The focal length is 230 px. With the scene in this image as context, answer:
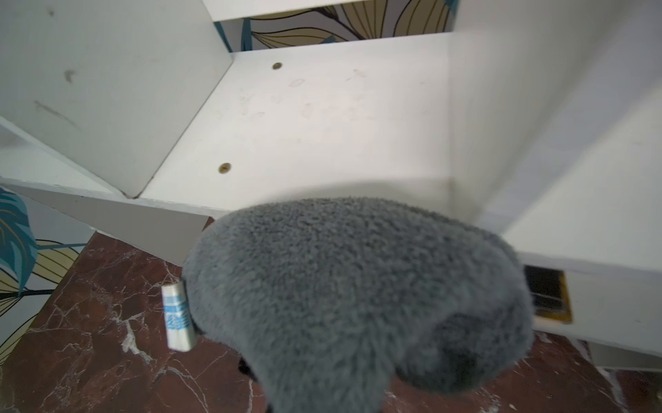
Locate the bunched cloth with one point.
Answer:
[358,293]

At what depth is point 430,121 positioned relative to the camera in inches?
5.05

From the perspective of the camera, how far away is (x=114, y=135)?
0.131m

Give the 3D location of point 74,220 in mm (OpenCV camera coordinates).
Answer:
(-552, 36, 510)

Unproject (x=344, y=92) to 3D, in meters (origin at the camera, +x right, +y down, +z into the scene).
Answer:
(0.013, -0.070, 0.156)

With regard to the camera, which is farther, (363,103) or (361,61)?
(361,61)

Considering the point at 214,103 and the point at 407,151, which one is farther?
the point at 214,103

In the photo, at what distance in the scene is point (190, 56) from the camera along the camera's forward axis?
16.9 centimetres

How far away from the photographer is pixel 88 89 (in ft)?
0.388

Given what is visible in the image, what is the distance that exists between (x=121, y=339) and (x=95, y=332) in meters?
0.058

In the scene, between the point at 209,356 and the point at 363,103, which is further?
the point at 209,356

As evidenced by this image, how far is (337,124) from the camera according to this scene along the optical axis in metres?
0.143

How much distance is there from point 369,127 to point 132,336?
0.467 meters

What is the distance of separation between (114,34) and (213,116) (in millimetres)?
62

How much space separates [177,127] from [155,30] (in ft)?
0.179

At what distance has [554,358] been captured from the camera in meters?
0.257

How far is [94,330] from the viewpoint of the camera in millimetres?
382

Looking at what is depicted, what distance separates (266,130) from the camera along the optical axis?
0.153 metres
